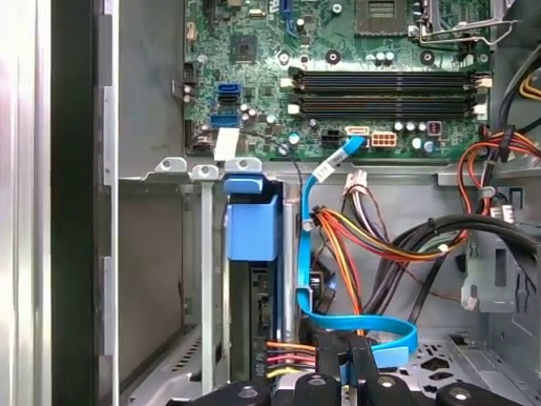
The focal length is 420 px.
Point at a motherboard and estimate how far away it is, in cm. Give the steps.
Position in the image: (323, 39)
Edges: (185, 46), (490, 48)
Size in pixels = sqrt((490 - 185)^2 + (48 - 46)^2) = 305 px
Actual size: about 24.5 cm
Distance = focal length * actual size / size in pixels = 420 * 24.5 / 305 = 33.7 cm
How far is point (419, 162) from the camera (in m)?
0.34
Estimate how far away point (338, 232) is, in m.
0.29
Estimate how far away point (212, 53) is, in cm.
33.6
